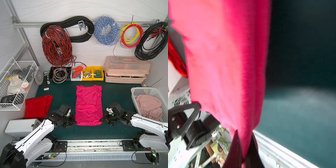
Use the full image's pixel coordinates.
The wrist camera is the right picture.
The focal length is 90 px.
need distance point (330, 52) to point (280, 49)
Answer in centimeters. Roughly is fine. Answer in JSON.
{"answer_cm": 4}
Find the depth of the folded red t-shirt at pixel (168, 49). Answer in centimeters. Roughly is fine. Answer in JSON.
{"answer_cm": 38}
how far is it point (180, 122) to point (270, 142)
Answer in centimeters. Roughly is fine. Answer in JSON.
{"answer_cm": 21}
